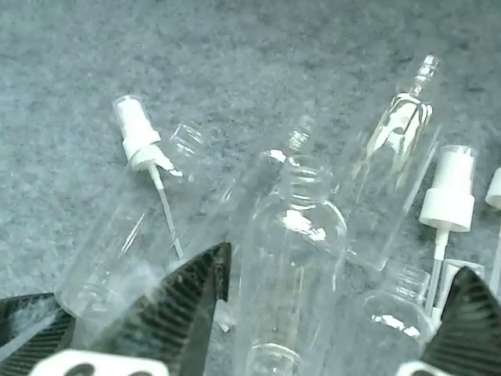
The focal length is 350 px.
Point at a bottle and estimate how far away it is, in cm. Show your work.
Pixel: (293, 248)
Edges: (242, 263), (339, 270)
Apparent span = sqrt((339 - 242)**2 + (270 - 263)**2) = 97 px
Actual span ~ 5.4 cm
Depth = focal length * actual span / apparent span = 350 * 5.4 / 97 = 19.5 cm
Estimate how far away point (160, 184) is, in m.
0.215
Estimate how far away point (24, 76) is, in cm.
25.6
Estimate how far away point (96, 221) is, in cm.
22.2
